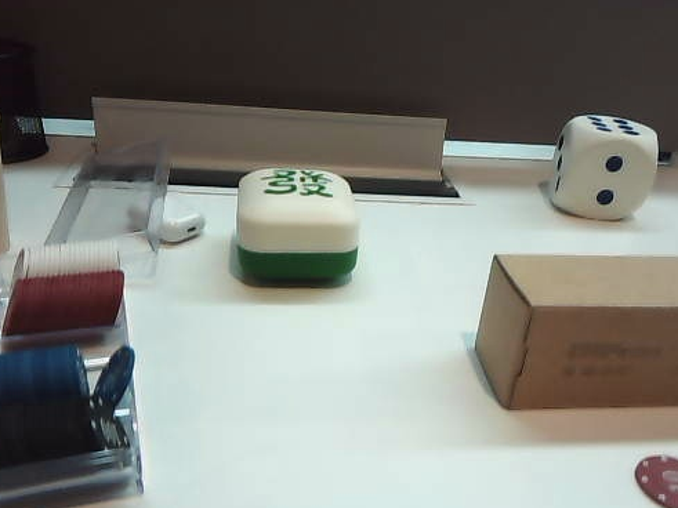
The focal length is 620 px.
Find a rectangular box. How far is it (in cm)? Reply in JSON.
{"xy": [640, 330], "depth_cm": 33.7}
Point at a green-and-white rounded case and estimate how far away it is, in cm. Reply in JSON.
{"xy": [296, 225], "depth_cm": 42.1}
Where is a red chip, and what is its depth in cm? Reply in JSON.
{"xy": [673, 483], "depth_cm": 31.3}
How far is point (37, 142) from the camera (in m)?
0.633
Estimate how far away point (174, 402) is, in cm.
33.5
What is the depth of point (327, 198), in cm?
43.7
